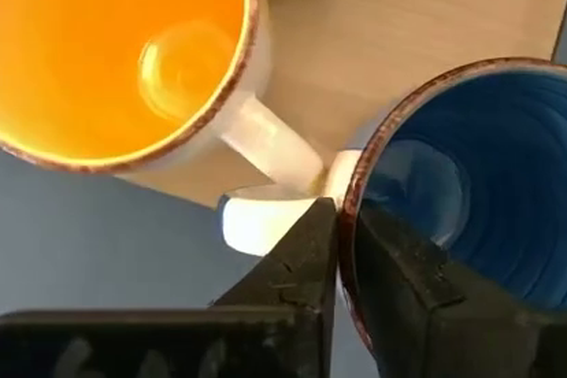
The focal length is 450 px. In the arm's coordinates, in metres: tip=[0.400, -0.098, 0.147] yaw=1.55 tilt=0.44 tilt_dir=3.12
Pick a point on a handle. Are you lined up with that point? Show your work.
Handle: at (260, 136)
Going straight down, the gripper lands at: (324, 196)
Gap right in the image ≈ -0.023 m
Gap up in the image ≈ 0.022 m
Image right, in the arm's axes = (cos(yaw), sin(yaw)) = (cos(1.55), sin(1.55)) = (0.021, 1.000)
Image up, in the arm's axes = (-sin(yaw), cos(yaw)) = (-1.000, 0.021)
Move = gap right * image right + gap up * image up = -0.023 * (0.021, 1.000) + 0.022 * (-1.000, 0.021) = (-0.022, -0.023) m
New position = tip + move = (0.400, -0.098) + (-0.022, -0.023) = (0.378, -0.121) m
Distance to move = sqrt((-0.022)^2 + (-0.023)^2) = 0.032 m
Lined up (within 0.02 m)? 0.032 >= 0.02, so no
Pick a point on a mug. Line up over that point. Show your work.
Mug: at (512, 158)
Going straight down, the gripper lands at: (324, 196)
Gap right in the image ≈ 0.054 m
Gap up in the image ≈ 0.016 m
Image right, in the arm's axes = (cos(yaw), sin(yaw)) = (cos(1.55), sin(1.55)) = (0.021, 1.000)
Image up, in the arm's axes = (-sin(yaw), cos(yaw)) = (-1.000, 0.021)
Move = gap right * image right + gap up * image up = 0.054 * (0.021, 1.000) + 0.016 * (-1.000, 0.021) = (-0.015, 0.054) m
New position = tip + move = (0.400, -0.098) + (-0.015, 0.054) = (0.385, -0.044) m
Distance to move = sqrt((-0.015)^2 + 0.054^2) = 0.056 m
Lined up already (within 0.02 m)? 0.056 >= 0.02, so no
